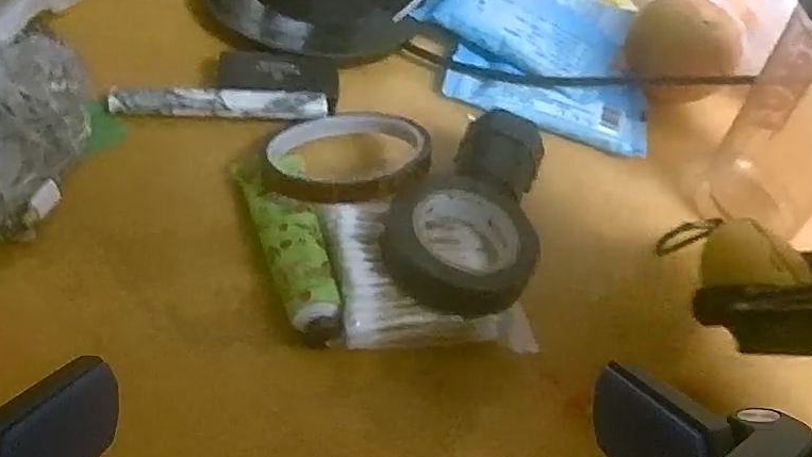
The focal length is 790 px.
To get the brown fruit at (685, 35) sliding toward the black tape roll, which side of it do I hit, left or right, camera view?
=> right
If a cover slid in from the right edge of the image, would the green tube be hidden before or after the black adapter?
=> after
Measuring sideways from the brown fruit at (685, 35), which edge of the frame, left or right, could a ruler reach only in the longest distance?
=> left
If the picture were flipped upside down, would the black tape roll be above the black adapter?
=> yes
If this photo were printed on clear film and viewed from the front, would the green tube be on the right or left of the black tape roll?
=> left
